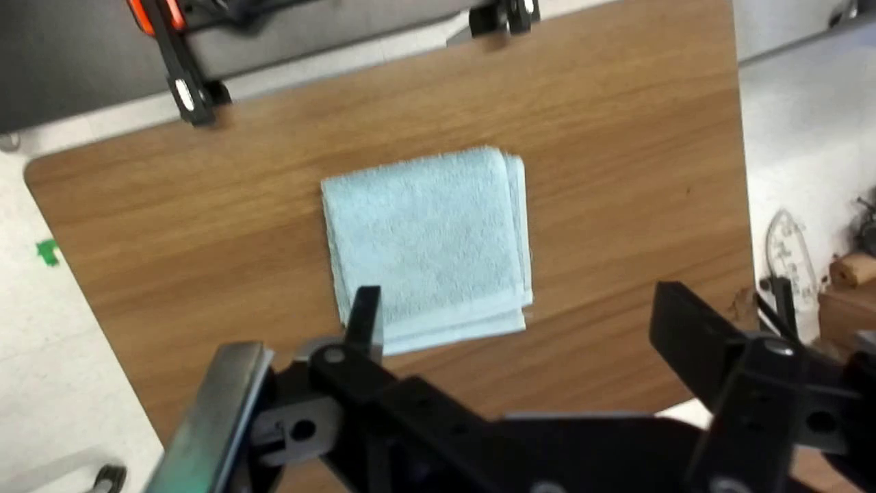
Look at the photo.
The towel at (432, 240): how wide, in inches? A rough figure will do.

The towel at (432, 240): about 7 in.

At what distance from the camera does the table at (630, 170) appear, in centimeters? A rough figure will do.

The table at (630, 170) sits about 49 cm away.

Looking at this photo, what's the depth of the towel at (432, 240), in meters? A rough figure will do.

Its depth is about 0.46 m.

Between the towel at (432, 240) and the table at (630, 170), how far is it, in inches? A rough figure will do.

Straight line: 8 in.

